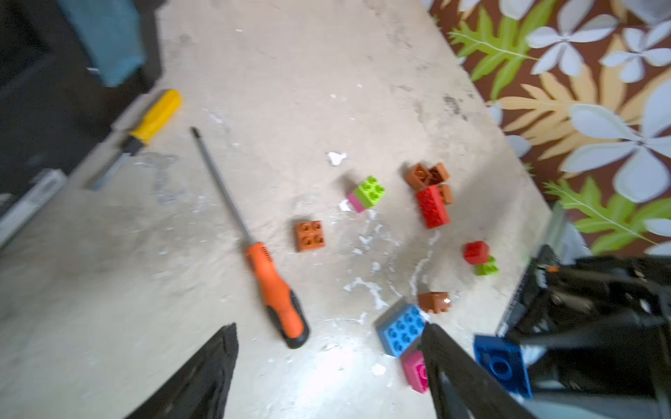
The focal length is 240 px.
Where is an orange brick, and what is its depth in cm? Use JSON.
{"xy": [309, 236], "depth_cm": 28.3}
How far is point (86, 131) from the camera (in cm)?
20.4
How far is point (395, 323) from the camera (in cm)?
30.1
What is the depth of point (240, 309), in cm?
24.5
